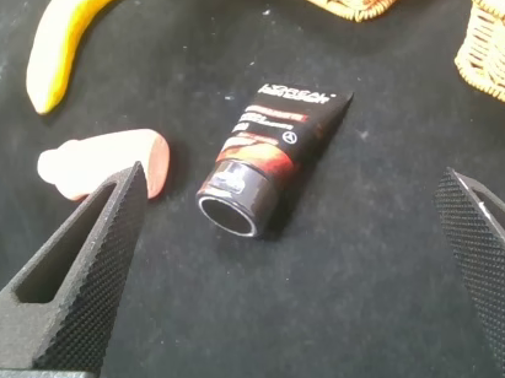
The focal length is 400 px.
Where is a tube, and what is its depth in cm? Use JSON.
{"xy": [290, 117], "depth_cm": 27.4}
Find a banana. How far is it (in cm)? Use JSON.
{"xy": [47, 60], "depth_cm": 38.4}
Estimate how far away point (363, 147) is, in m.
0.274
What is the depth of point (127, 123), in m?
0.354
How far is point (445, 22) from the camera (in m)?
0.291
